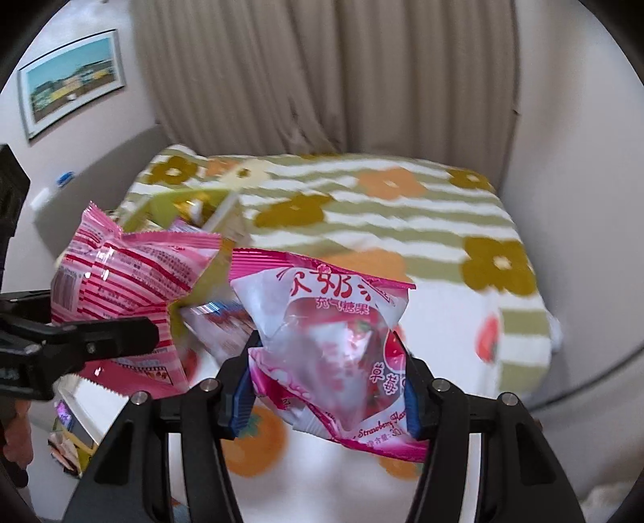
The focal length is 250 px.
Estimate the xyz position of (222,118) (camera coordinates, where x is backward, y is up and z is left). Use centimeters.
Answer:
(-126.1, 99.7, 64.3)

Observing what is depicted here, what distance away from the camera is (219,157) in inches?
52.18

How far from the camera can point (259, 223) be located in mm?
844

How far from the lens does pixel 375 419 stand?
76 mm

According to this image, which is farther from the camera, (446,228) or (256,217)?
(256,217)

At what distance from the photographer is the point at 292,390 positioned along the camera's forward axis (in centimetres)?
8.0

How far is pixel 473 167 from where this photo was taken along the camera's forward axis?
1.12 m

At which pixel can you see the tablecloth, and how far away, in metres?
(442, 250), 0.677 metres

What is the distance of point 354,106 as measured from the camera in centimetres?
108.3

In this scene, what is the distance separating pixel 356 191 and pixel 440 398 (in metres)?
0.95

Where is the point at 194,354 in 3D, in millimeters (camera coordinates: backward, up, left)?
(-314, -120, 189)

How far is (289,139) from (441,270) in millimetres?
1130

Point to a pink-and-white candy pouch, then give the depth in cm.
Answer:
(326,342), 7.9 cm

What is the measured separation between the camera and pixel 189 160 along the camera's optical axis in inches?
47.12

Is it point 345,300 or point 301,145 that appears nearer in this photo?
point 345,300

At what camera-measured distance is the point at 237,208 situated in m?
0.39

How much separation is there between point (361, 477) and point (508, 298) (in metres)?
0.57

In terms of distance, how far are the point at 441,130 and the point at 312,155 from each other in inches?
28.74

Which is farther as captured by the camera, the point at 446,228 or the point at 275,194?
the point at 275,194
